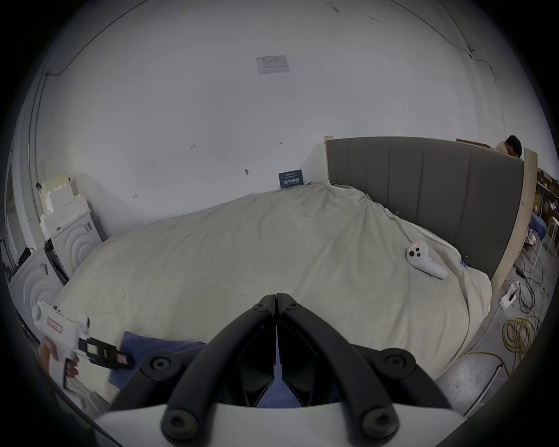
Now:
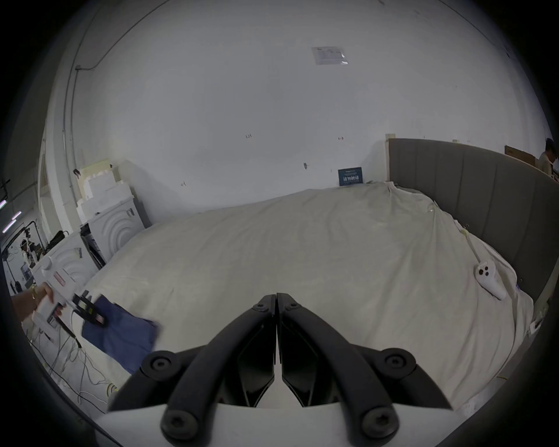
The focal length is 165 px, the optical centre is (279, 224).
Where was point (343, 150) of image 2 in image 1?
[283, 154]
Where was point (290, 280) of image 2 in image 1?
[219, 274]
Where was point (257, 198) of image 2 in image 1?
[203, 205]
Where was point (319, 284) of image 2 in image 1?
[243, 276]
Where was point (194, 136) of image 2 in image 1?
[144, 148]
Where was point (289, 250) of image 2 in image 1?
[221, 249]
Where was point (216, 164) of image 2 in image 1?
[164, 175]
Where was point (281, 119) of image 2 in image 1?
[223, 128]
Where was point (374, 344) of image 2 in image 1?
hidden
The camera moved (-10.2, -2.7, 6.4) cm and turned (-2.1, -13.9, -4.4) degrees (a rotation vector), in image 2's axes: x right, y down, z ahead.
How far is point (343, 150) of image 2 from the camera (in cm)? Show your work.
In image 1: (283, 154)
Lens distortion: too large to triangulate
Depth ~ 100.2 cm
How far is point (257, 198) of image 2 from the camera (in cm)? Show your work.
In image 1: (203, 205)
Lens distortion: small
With the camera's turn undone = (203, 205) rotated by (2.1, 13.9, 4.4) degrees = (249, 197)
Disparity in x = 249 - 257 = -8 px, too small to triangulate
Depth ~ 120.9 cm
